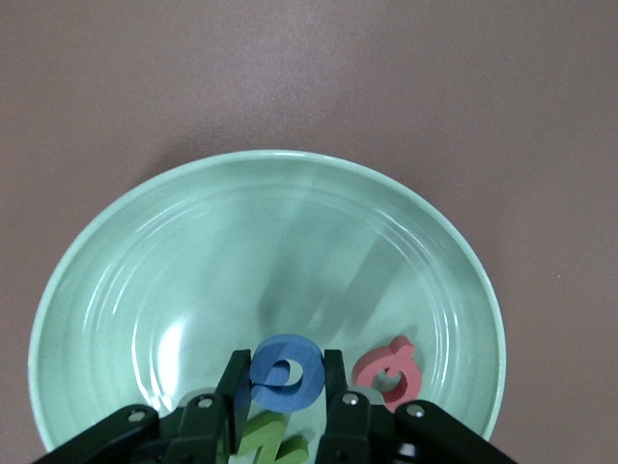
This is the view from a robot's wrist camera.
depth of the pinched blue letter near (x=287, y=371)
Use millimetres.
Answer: 147
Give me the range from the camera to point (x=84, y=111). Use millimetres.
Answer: 152
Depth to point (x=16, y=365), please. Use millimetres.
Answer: 174
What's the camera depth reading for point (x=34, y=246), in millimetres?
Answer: 163
